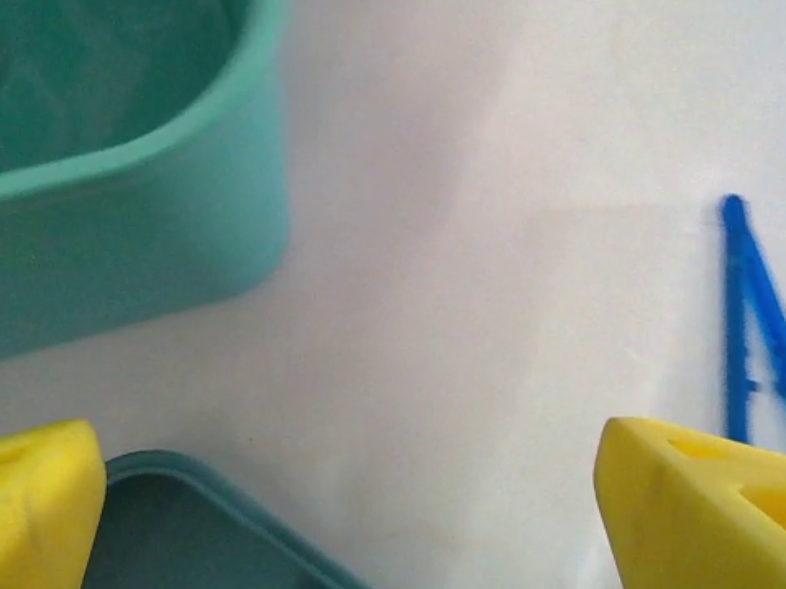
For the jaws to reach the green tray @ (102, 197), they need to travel 29 mm left, 42 mm up and 2 mm back.
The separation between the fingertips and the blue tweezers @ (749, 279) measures 156 mm.
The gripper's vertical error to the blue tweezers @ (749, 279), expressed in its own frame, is 28 mm down.
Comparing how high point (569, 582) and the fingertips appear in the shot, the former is lower.
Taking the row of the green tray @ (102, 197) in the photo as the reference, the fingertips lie below it.
